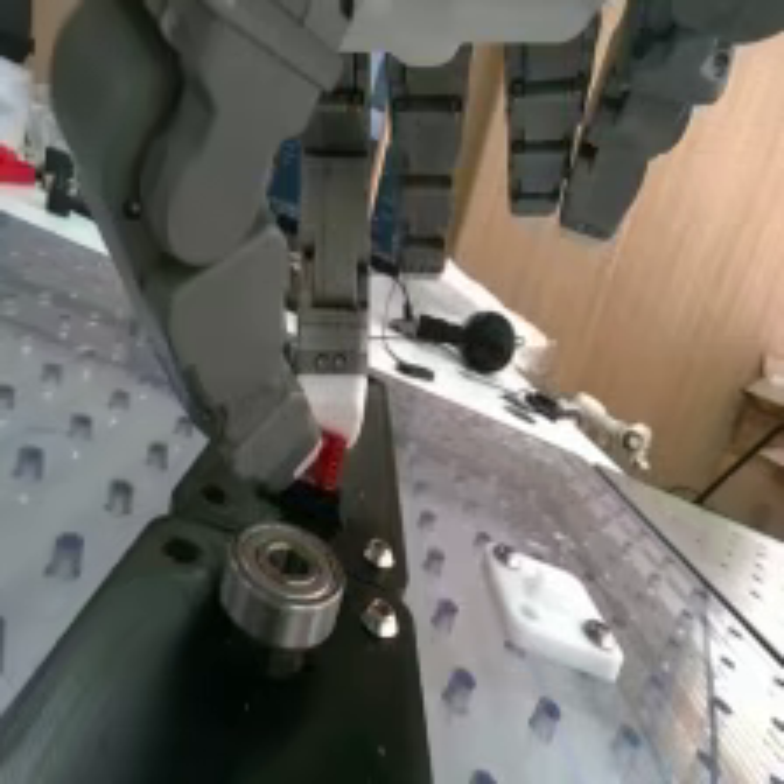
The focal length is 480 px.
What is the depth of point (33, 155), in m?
1.00
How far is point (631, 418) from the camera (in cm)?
278.6
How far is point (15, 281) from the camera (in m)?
0.24
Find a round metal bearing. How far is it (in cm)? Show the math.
Location: (285, 586)
Endpoints: (226, 570), (340, 603)
Size in the image = sqrt((340 - 226)^2 + (603 - 570)^2) = 119 px
True size ≈ 2.2 cm
Depth = focal length * true size / size in the image = 480 * 2.2 / 119 = 8.9 cm
